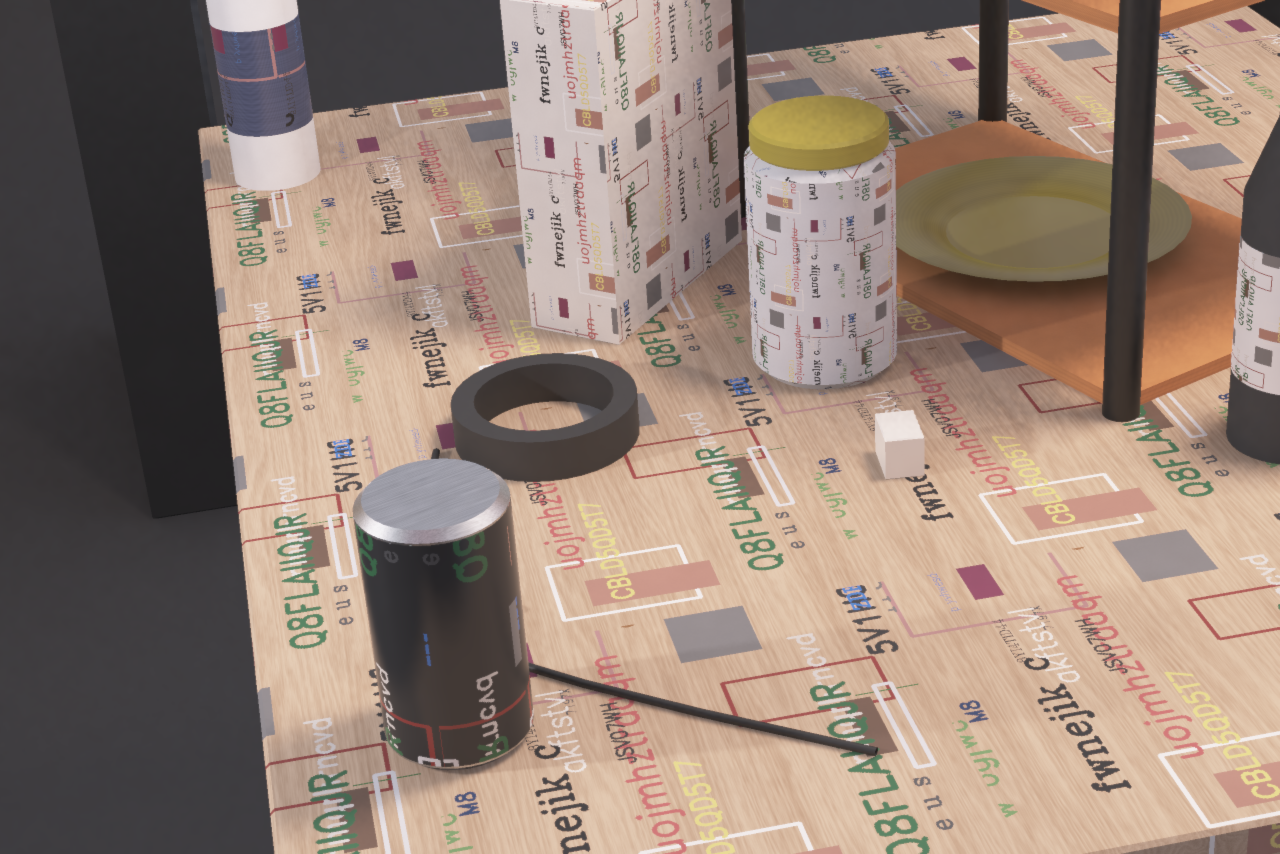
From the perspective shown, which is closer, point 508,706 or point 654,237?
point 508,706

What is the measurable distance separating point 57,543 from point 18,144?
149.0 cm

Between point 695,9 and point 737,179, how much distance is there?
0.13 meters

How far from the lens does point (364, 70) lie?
438.4 cm

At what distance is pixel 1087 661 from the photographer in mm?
1005

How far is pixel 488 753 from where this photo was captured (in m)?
0.96

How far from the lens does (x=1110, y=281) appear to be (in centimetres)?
115.9

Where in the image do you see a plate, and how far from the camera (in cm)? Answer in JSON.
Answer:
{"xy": [1025, 218], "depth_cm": 139.8}

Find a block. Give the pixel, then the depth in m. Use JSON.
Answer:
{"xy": [899, 444], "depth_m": 1.145}

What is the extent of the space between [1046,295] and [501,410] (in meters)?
0.33

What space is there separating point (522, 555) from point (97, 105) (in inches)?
66.89

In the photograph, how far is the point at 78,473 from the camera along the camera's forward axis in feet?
9.98

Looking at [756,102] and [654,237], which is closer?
[654,237]

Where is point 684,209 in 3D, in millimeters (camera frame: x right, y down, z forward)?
(27, -131, 1347)

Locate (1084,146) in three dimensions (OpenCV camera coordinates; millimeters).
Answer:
(304, -192, 1526)

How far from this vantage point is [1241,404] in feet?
3.76

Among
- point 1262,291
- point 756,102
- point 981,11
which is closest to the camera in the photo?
point 1262,291

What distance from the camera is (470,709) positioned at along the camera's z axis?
3.104ft

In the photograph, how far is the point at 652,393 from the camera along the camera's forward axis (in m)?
1.25
